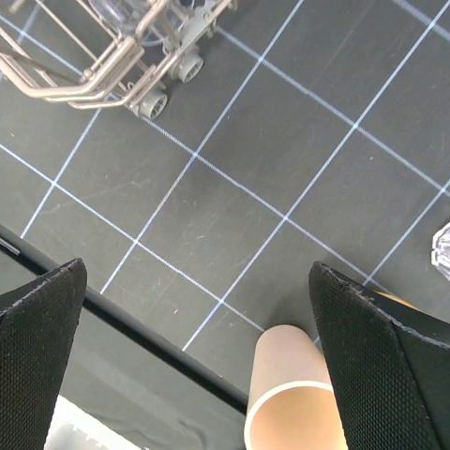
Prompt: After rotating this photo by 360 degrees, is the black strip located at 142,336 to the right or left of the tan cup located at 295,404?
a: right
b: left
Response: b

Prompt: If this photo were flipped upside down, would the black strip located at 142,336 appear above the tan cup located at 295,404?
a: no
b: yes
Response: a

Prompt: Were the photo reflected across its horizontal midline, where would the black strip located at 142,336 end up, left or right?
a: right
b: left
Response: b

